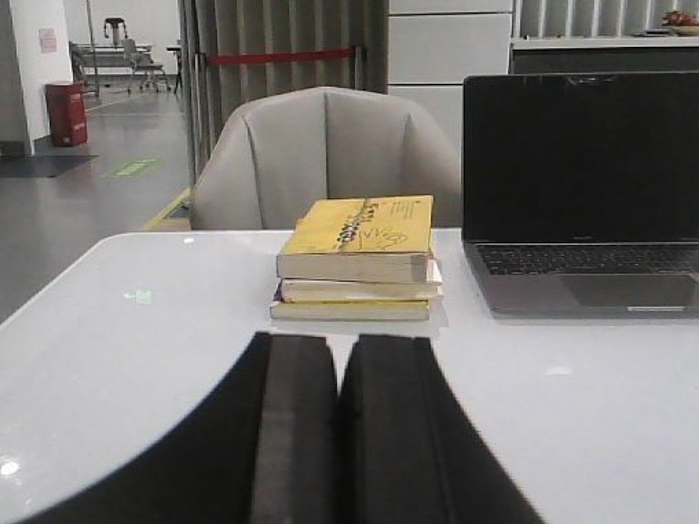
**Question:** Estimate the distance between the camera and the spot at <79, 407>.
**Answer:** about 20.9 inches

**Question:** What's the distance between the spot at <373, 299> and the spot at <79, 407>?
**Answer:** about 11.0 inches

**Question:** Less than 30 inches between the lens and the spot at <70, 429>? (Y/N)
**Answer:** Y

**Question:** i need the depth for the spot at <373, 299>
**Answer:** about 26.1 inches

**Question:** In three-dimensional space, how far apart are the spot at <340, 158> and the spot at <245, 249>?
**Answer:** about 18.0 inches

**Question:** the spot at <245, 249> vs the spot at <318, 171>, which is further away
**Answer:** the spot at <318, 171>

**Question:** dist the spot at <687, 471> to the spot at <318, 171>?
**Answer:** about 36.9 inches

